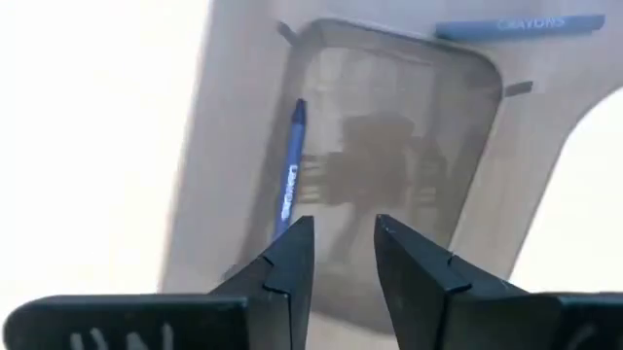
Relative to the gripper, how far over to the left or right is the blue crayon at x=290, y=175 (mm)? I'd say 25 millimetres left.
how far forward must the claw go to be level with the blue crayon at x=290, y=175
[mm] Close to 81 millimetres.
